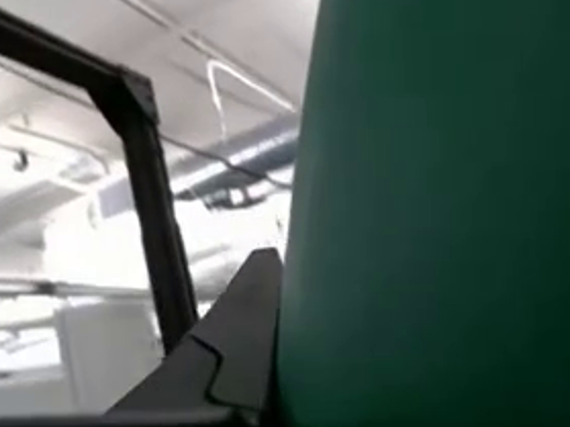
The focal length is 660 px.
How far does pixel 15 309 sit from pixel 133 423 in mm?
5100

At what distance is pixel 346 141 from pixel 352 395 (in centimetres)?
2.4

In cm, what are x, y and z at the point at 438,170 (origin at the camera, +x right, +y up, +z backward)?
(1.3, 0.4, -5.8)

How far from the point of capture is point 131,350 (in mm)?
4589

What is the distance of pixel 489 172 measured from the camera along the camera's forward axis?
5.6 cm

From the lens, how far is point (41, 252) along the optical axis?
4808mm

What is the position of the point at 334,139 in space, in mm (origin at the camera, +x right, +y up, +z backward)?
(5, 7, -65)

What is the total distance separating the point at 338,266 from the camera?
6.4 centimetres

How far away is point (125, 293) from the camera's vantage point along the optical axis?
15.448 ft

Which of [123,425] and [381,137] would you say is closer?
[123,425]

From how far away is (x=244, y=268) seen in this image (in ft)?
0.316

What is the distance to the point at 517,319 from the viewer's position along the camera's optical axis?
0.055 metres

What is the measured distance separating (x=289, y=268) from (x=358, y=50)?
0.025m

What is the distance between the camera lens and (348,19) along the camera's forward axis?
0.208 feet

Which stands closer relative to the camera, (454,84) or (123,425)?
(123,425)

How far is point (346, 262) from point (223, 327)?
21 millimetres

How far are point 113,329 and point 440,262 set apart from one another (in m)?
4.783

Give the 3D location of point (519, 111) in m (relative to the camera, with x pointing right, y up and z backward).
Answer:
(0.019, 0.008, -0.055)

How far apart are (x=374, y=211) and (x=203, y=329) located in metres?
0.027

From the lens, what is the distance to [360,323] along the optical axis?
6.2 cm

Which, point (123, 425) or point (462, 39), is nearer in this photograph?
point (123, 425)
